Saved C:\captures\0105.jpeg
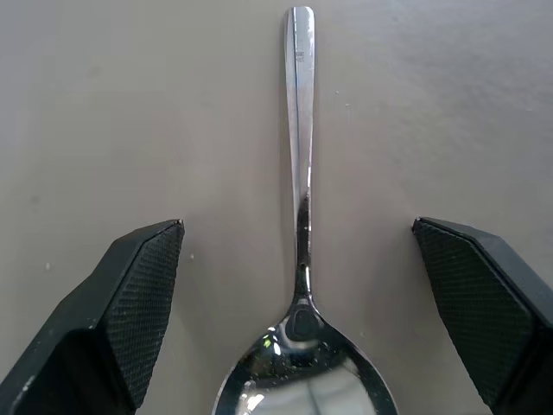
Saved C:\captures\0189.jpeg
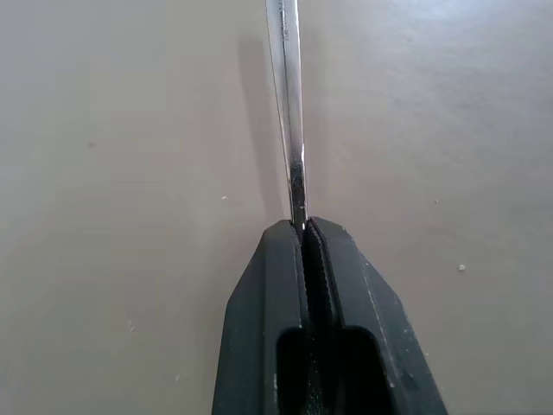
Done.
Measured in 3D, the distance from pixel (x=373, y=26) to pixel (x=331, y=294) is 12.9 cm.
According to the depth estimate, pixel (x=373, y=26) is 14.5 cm from the camera.
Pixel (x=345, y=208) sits 11.0 cm from the camera.
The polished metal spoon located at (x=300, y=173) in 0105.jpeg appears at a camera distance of 10.5 cm.
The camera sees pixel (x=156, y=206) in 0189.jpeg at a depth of 11.4 cm.
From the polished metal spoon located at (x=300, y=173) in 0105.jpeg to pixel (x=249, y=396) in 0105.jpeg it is 6.4 cm.
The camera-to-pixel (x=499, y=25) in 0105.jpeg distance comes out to 11.4 cm.
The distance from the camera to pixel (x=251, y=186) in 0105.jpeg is 10.9 cm.
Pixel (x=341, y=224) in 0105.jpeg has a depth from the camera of 10.4 cm.
